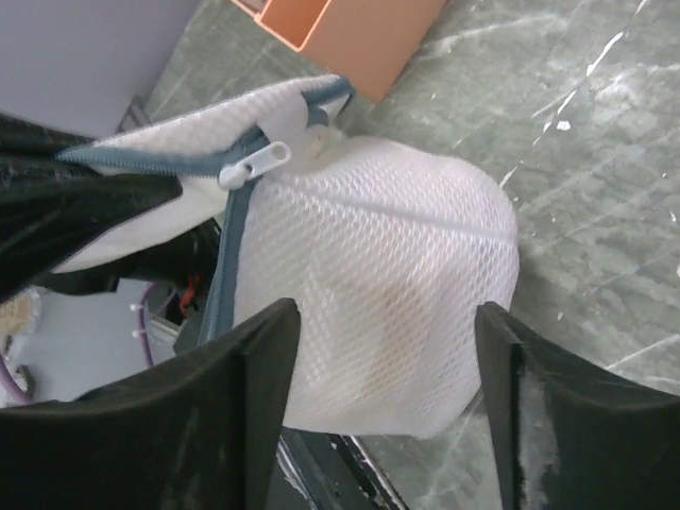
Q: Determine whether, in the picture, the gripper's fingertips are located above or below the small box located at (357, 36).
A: below
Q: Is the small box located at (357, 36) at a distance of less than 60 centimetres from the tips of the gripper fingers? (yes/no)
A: yes
